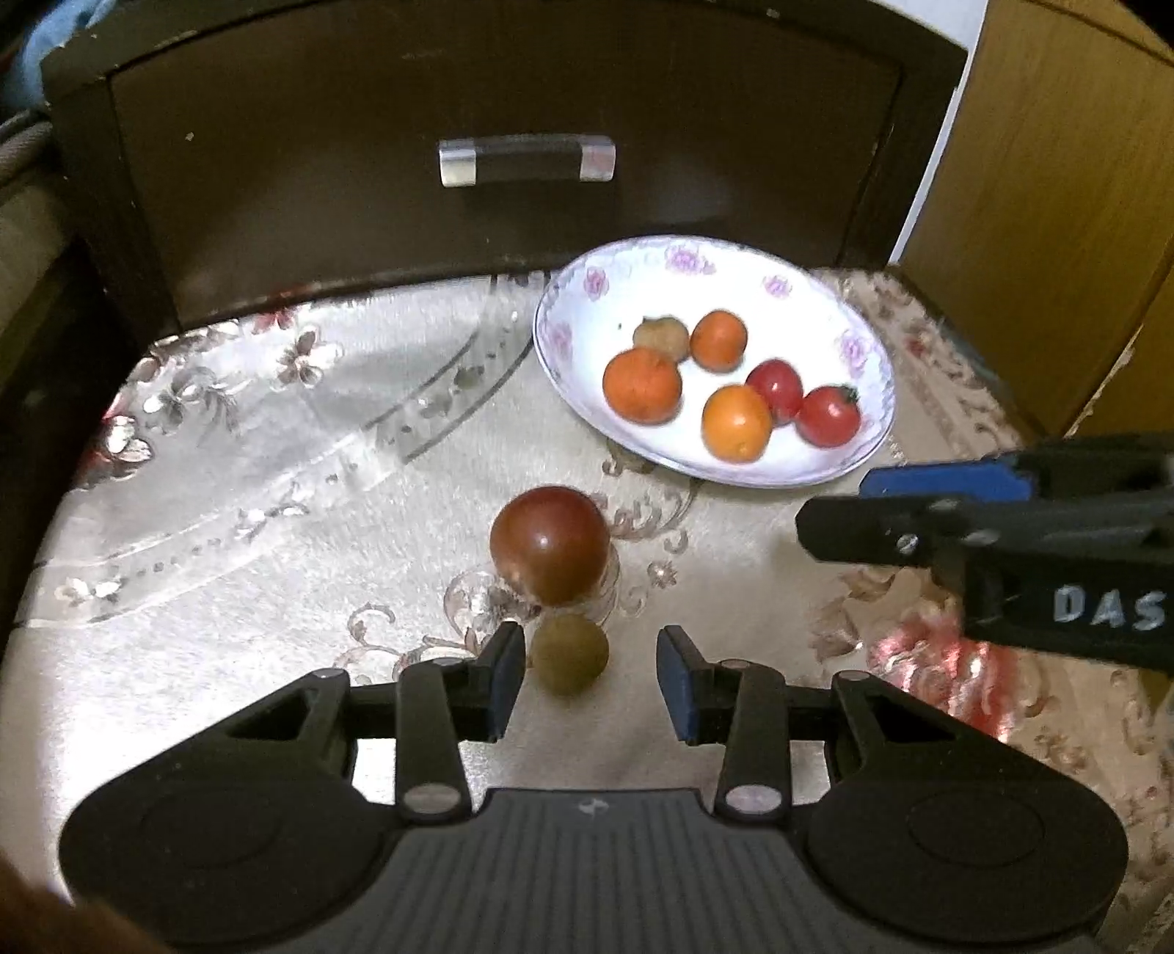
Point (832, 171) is 0.097 metres above the table.
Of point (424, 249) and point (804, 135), point (804, 135) is higher.
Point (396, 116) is 0.114 metres above the table.
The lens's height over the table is 0.191 metres.
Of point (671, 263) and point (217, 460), point (671, 263) is higher.
